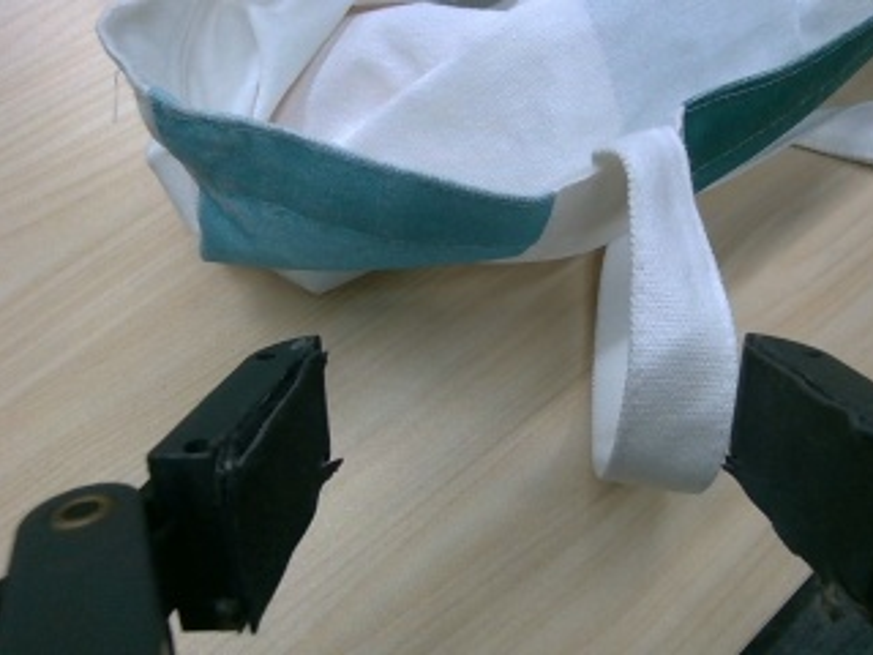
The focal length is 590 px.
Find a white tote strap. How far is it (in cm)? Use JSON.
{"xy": [664, 334], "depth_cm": 11.9}
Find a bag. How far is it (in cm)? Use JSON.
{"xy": [391, 135], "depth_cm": 17.1}
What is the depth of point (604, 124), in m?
0.17
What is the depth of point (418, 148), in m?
0.17
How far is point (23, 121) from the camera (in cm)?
23.8
